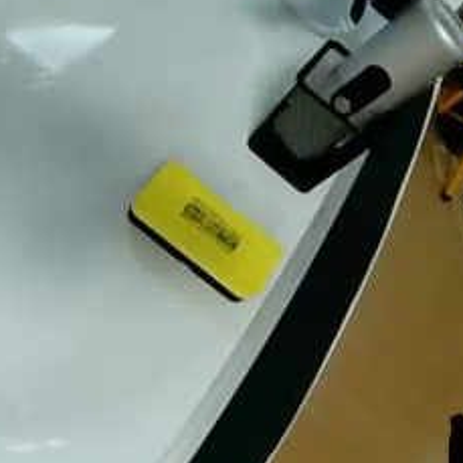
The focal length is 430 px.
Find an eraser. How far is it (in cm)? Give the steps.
Pixel: (205, 229)
Endpoints: (146, 183), (268, 283)
Span in pixels = √((268 − 146)² + (283 − 183)²) = 158 px
Actual span ≈ 11.2 cm
Depth = focal length × actual span / span in pixels = 430 × 11.2 / 158 = 30.5 cm
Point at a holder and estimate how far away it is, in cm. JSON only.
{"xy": [306, 132], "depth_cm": 32.5}
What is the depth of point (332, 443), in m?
1.147
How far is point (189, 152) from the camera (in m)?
0.348
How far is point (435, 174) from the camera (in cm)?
168.3
